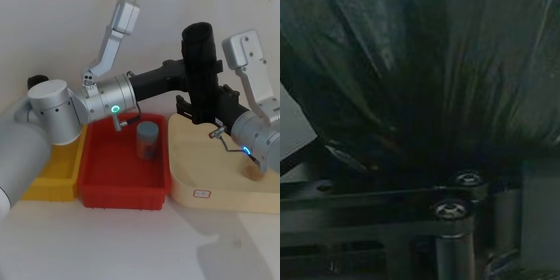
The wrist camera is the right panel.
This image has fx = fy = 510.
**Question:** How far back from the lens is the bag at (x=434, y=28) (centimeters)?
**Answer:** 8.0

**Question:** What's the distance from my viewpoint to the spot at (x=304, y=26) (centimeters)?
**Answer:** 8.2

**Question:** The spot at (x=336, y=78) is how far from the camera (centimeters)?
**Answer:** 8.6

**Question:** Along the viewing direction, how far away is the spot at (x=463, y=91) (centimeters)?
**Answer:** 8.5

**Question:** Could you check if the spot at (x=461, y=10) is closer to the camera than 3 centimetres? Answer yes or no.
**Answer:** no

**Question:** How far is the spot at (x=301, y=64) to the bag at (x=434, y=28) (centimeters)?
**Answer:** 2.3

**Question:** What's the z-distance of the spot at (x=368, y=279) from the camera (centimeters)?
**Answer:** 8.5

